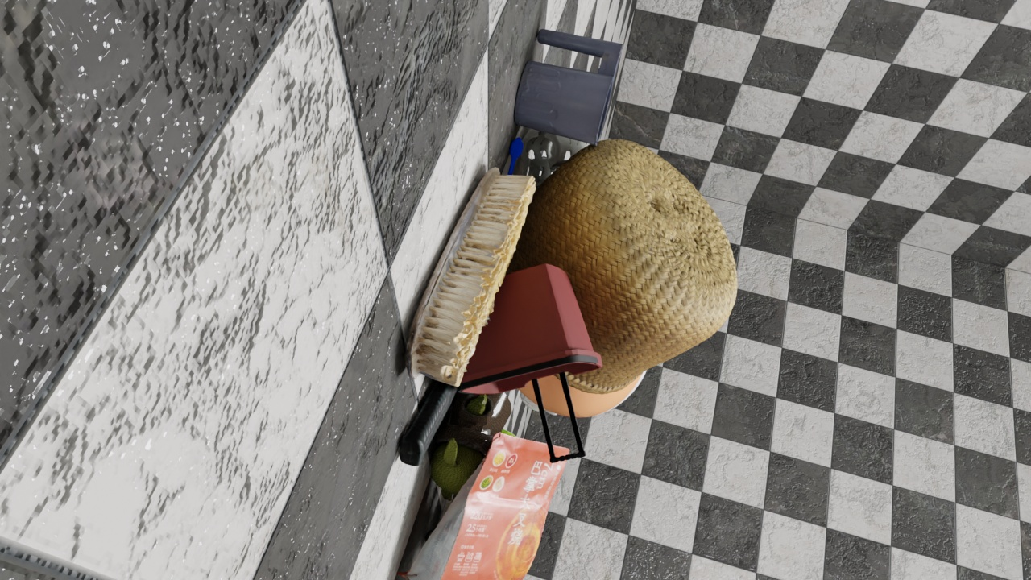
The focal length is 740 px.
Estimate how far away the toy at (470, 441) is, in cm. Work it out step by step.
Edges: (506, 394), (441, 493)
True size across the line of sight ≈ 15.3 cm
Apparent size = √((506 − 441)² + (493 − 394)²) = 118 px
Distance = focal length × true size ÷ apparent size = 740 × 15.3 ÷ 118 = 95.9 cm
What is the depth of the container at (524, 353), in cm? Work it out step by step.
Edges: (552, 265), (552, 462)
True size across the line of sight ≈ 21.4 cm
Apparent size = 462 − 265 = 197 px
Distance = focal length × true size ÷ apparent size = 740 × 21.4 ÷ 197 = 80.4 cm
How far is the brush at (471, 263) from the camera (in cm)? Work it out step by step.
Edges: (508, 174), (427, 378)
True size across the line of sight ≈ 21.4 cm
Apparent size = √((508 − 427)² + (378 − 174)²) = 219 px
Distance = focal length × true size ÷ apparent size = 740 × 21.4 ÷ 219 = 72.3 cm
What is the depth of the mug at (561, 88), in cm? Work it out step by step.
Edges: (579, 36), (555, 135)
True size across the line of sight ≈ 12.3 cm
Apparent size = √((579 − 555)² + (135 − 36)²) = 102 px
Distance = focal length × true size ÷ apparent size = 740 × 12.3 ÷ 102 = 89.2 cm
